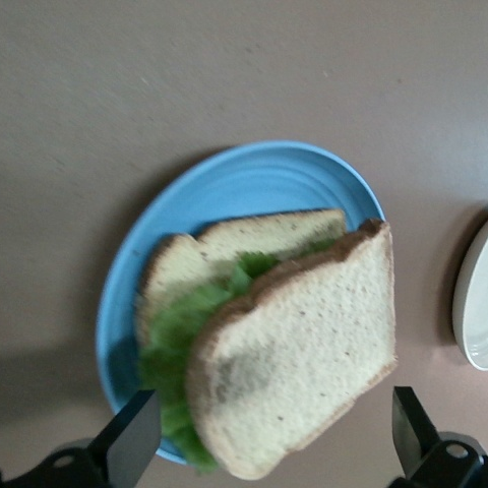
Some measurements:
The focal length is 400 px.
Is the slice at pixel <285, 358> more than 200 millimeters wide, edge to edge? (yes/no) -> No
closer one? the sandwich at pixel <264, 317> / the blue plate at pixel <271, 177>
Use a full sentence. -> The sandwich at pixel <264, 317> and the blue plate at pixel <271, 177> differ in depth, and the closer of them is the sandwich.
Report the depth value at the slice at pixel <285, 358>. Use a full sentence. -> The range from the camera to the slice at pixel <285, 358> is 213 millimeters.
